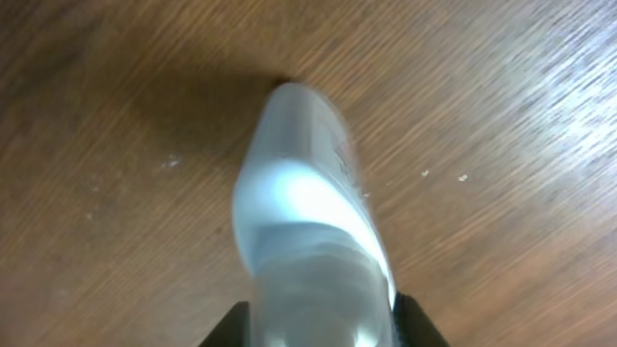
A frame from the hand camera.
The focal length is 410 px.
- distance camera to the spot at [43, 252]: 21.5 centimeters
- farthest of the spot at [522, 221] and the spot at [411, 313]: the spot at [522, 221]
- the spot at [506, 211] distance from lens: 20.0 centimeters
- the spot at [83, 235] depth (from camera): 21.0 centimeters
- depth reading for the spot at [450, 312]: 22.7 centimeters
- distance the spot at [83, 235] to the spot at [506, 211]: 21.6 centimeters
